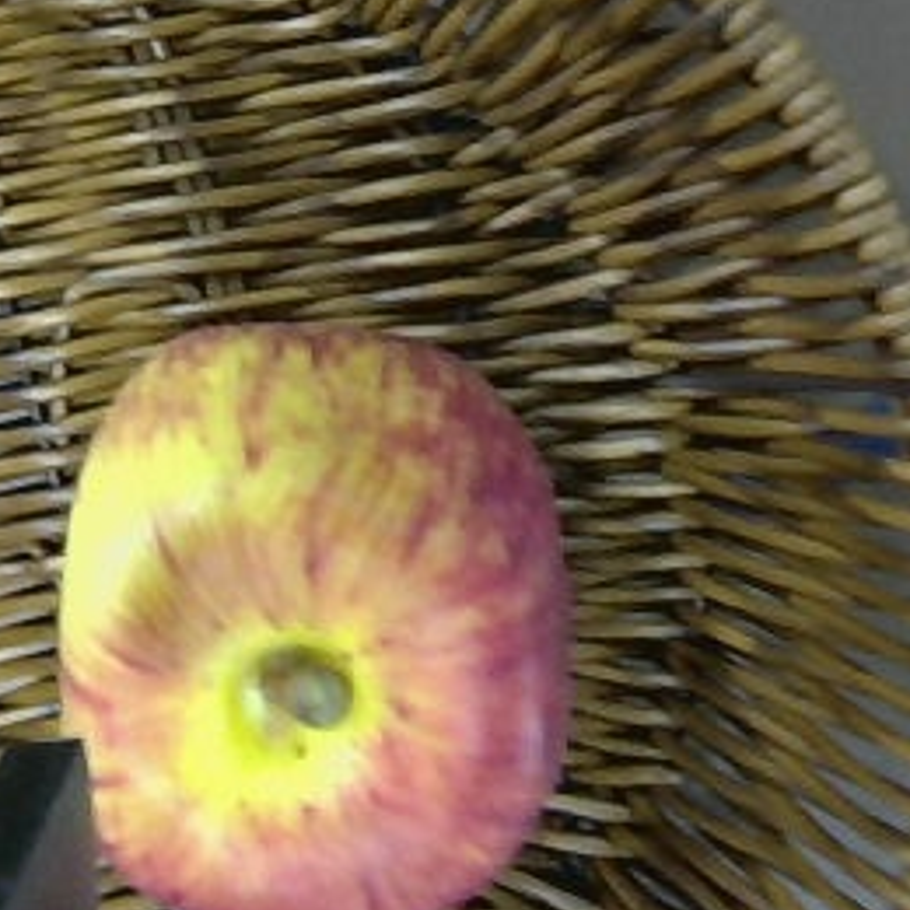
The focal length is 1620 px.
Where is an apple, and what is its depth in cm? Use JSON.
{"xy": [313, 579], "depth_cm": 17.4}
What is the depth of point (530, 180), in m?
0.230
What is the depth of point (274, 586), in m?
0.174
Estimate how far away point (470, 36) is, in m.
0.224
